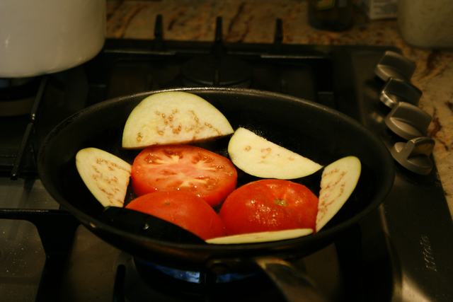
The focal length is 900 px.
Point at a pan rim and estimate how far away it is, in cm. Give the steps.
Location: (219, 248)
Edges: (37, 169), (391, 180)
Size in the image = √((391 − 37)² + (180 − 169)²) = 354 px
Actual size ≈ 24.7 cm
Depth = focal length × actual size ÷ size in the image = 900 × 24.7 ÷ 354 = 62.8 cm
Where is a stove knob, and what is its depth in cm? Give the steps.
Location: (415, 154)
Edges: (390, 150), (432, 160)
Size in the image = √((432 − 390)² + (160 − 150)²) = 43 px
Actual size ≈ 3.9 cm
Depth = focal length × actual size ÷ size in the image = 900 × 3.9 ÷ 43 = 81.6 cm
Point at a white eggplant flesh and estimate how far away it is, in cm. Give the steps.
Location: (173, 121)
Edges: (125, 125), (224, 117)
Size in the image = √((224 − 125)² + (125 − 117)²) = 99 px
Actual size ≈ 8.4 cm
Depth = focal length × actual size ÷ size in the image = 900 × 8.4 ÷ 99 = 76.4 cm
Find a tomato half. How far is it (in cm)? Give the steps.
Location: (183, 172)
Edges: (132, 166), (236, 177)
Size in the image = √((236 − 132)² + (177 − 166)²) = 105 px
Actual size ≈ 8.4 cm
Depth = focal length × actual size ÷ size in the image = 900 × 8.4 ÷ 105 = 72.0 cm
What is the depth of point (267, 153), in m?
0.768
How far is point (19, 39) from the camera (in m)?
0.849
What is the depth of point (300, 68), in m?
1.024
